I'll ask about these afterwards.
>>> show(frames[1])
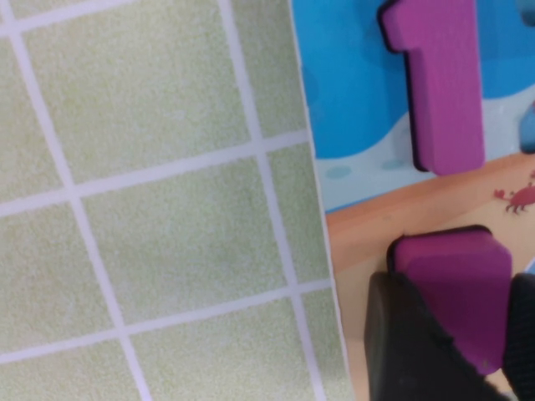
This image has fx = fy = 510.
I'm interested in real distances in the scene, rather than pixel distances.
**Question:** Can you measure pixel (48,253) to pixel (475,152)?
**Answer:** The vector from pixel (48,253) to pixel (475,152) has a length of 4.2 inches.

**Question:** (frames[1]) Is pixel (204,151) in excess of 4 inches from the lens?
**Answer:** Yes

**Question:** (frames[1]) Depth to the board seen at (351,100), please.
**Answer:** The depth of the board seen at (351,100) is 4.3 inches.

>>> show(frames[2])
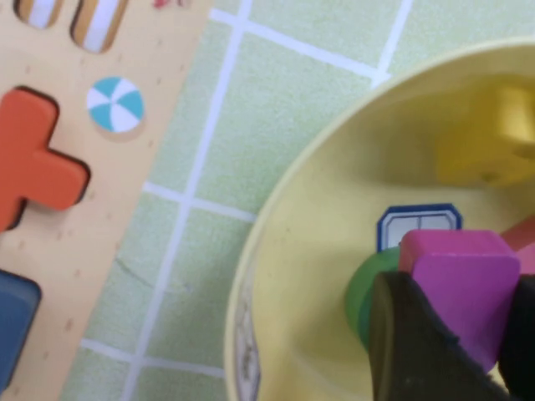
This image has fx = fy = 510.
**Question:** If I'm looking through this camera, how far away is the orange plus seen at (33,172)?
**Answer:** Looking through the camera, the orange plus seen at (33,172) is about 4.9 inches away.

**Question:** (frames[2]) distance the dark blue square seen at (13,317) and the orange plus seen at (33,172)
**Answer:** The direct distance between the dark blue square seen at (13,317) and the orange plus seen at (33,172) works out to 1.5 inches.

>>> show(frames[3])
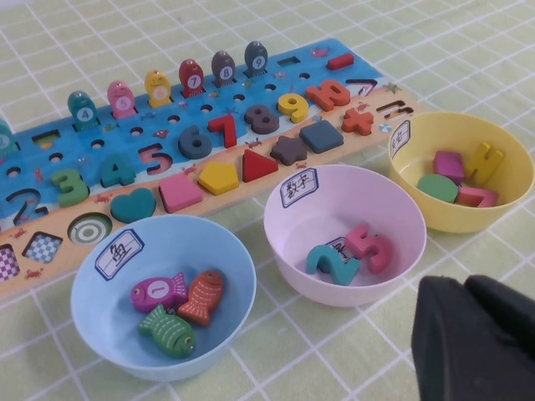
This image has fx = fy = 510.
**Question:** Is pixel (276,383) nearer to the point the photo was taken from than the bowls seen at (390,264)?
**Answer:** Yes

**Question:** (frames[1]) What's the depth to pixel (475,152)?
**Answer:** The distance between the lens and pixel (475,152) is 4.1 inches.

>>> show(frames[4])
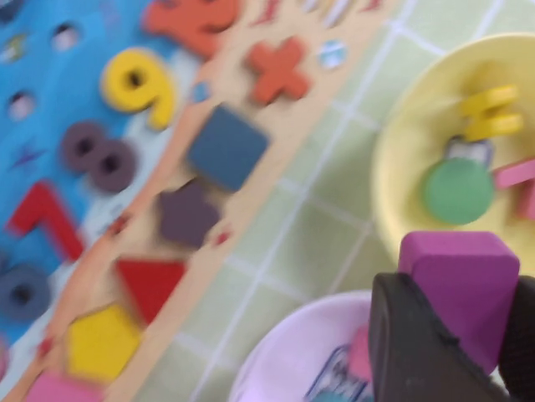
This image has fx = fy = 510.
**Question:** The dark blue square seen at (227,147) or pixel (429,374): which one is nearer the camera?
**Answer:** Comparing how far the dark blue square seen at (227,147) and pixel (429,374) are from the camera, the nearer is pixel (429,374).

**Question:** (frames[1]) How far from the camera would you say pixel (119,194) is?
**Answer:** The estimated depth of pixel (119,194) from the camera is 5.1 inches.

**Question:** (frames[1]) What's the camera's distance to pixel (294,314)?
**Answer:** From where the picture was taken, pixel (294,314) is about 5.5 inches away.

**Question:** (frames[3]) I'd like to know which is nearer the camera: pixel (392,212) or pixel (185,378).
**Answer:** Of pixel (392,212) and pixel (185,378), the one in front from the camera's view is pixel (185,378).

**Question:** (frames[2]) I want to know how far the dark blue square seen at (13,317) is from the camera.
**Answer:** From where the picture was taken, the dark blue square seen at (13,317) is about 5.1 inches away.

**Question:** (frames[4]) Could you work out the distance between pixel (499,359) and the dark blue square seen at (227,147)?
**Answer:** From pixel (499,359) to the dark blue square seen at (227,147) it is 6.6 inches.

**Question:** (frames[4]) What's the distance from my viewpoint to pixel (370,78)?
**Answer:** The image puts pixel (370,78) at a depth of 10.4 inches.

